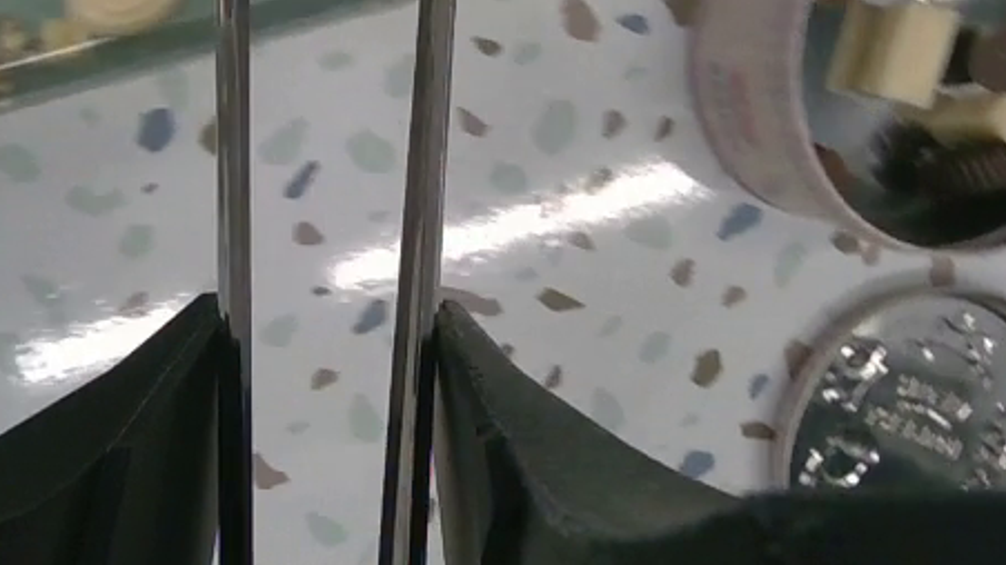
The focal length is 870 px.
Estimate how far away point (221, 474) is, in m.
0.127
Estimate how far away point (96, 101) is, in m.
0.297
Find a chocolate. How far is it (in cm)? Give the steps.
Pixel: (886, 52)
Edges: (884, 98), (904, 0)
Span in pixels = √((904 - 884)² + (98 - 0)²) = 100 px
Actual span ≈ 3.5 cm
Depth = focal length · actual span / span in pixels = 870 · 3.5 / 100 = 30.4 cm
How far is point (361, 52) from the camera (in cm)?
30.7
